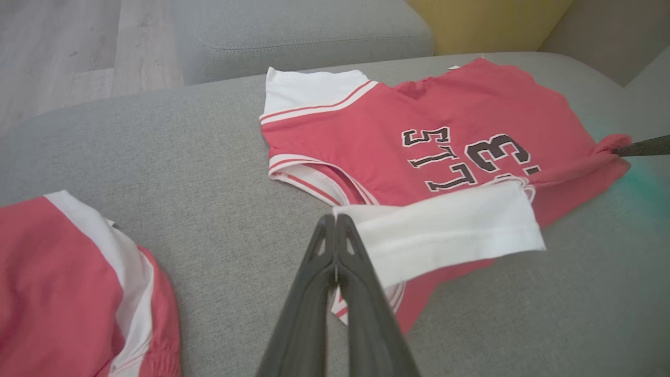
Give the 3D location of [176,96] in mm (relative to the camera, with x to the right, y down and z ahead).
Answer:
(-196, -127, 309)

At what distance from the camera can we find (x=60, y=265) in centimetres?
15.2

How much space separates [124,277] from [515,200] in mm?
241

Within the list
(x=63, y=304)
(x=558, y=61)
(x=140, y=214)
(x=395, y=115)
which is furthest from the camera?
(x=558, y=61)

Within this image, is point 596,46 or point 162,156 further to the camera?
point 596,46

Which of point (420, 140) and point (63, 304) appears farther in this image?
point (420, 140)

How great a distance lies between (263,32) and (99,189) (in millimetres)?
394

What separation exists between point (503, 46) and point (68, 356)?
0.877 meters

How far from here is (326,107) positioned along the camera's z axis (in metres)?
0.295

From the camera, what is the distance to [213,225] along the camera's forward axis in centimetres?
20.8

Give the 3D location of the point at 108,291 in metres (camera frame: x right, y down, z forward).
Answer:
(-0.140, 0.057, 0.152)

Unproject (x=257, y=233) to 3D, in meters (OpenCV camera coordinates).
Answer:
(-0.063, 0.028, 0.208)

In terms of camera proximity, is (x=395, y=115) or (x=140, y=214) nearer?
(x=140, y=214)

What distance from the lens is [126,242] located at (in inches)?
6.74

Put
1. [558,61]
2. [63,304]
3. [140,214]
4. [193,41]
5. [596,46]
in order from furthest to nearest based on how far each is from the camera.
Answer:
[596,46]
[558,61]
[193,41]
[140,214]
[63,304]

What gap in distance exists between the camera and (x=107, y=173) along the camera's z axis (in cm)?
22.7

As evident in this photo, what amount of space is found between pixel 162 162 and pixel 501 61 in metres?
0.577

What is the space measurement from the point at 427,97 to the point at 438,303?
0.854 ft

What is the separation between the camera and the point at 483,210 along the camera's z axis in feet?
0.442

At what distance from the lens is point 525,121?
1.075ft

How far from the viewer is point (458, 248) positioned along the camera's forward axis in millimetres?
123

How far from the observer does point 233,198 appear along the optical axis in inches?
8.78
